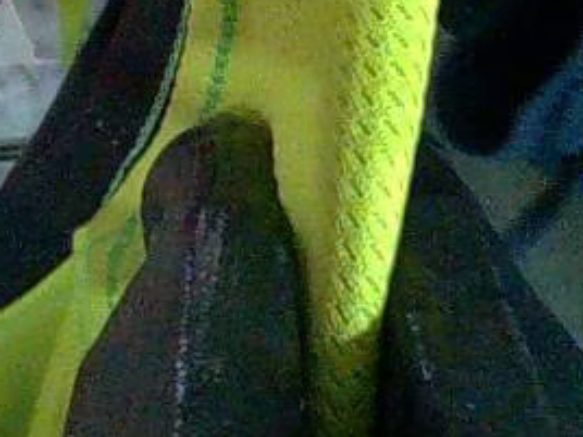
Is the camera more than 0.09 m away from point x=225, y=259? No
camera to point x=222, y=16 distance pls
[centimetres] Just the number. 9.1
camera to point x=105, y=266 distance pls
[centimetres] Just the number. 11.9
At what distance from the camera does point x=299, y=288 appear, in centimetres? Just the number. 6.9
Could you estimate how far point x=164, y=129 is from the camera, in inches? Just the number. 4.4
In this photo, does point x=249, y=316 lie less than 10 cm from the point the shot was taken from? Yes
